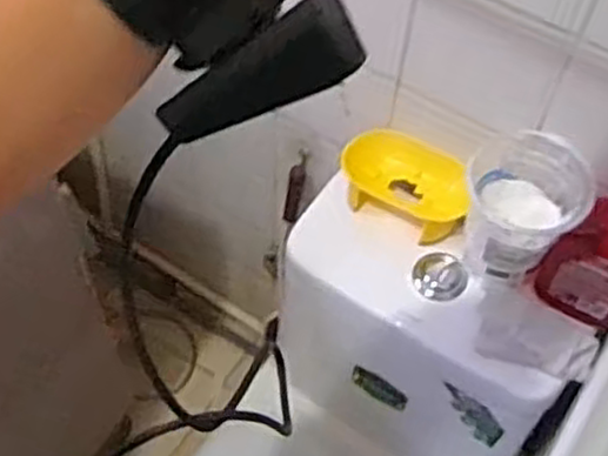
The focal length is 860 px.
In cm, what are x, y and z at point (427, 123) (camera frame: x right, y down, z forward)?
(13.6, -11.4, 95.4)

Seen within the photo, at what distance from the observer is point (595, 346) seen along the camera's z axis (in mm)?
891

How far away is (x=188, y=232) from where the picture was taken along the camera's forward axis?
5.478ft

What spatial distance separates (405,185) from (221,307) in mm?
775

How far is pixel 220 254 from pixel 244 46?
1.404 meters

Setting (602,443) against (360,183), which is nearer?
(602,443)

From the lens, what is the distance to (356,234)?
99.2 centimetres

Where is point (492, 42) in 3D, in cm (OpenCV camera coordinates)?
(17.8, -17.5, 82.5)

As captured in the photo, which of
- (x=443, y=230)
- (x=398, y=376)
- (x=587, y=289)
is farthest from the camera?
(x=398, y=376)

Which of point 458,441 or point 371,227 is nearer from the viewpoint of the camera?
point 371,227

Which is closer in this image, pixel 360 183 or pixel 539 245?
pixel 539 245

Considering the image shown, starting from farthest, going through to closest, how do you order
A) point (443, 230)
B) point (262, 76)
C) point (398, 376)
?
point (398, 376), point (443, 230), point (262, 76)

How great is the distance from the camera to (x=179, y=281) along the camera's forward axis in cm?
169.2

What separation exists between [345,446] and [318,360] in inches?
4.62

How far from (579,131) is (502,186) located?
98 millimetres

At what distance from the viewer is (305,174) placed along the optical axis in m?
1.152

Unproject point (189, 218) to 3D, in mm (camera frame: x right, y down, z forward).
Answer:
(-223, -19, 1663)

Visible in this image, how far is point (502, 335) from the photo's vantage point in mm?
898

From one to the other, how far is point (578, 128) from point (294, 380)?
0.512 meters

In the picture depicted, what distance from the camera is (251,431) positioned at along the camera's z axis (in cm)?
113.9

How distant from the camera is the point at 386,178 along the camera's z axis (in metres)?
0.986

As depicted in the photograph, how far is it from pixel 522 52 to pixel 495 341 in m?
0.295

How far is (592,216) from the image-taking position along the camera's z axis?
825 millimetres
